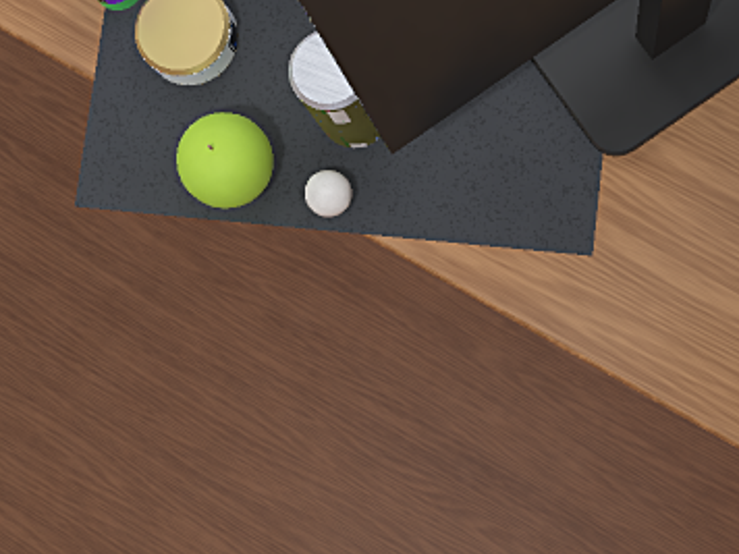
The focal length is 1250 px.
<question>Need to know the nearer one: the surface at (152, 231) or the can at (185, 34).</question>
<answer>The can at (185, 34).</answer>
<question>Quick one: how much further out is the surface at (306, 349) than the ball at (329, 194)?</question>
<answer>Around 65.4 cm.</answer>
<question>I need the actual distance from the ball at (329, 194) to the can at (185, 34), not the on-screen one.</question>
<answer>Around 19.4 cm.</answer>
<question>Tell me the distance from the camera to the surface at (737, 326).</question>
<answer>Around 101.5 cm.</answer>
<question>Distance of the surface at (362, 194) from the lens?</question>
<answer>Around 108.8 cm.</answer>
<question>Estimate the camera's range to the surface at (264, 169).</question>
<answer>Around 105.5 cm.</answer>
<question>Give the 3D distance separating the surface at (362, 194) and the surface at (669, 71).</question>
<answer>Around 28.3 cm.</answer>
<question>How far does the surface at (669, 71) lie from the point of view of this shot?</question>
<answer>Around 104.8 cm.</answer>
